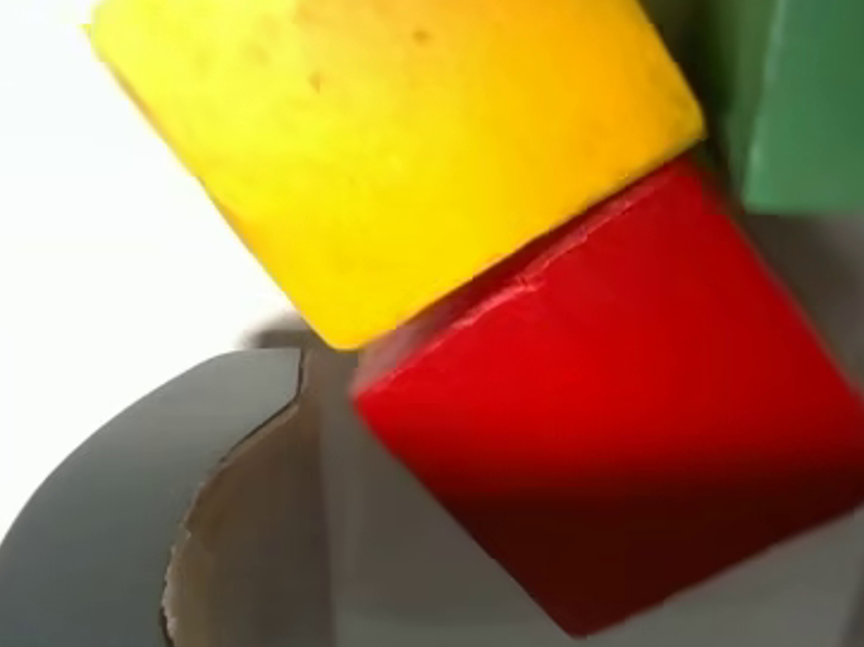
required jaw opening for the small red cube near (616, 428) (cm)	4
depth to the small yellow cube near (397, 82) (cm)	8
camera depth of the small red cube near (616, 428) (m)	0.10
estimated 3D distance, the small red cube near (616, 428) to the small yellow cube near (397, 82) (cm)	4
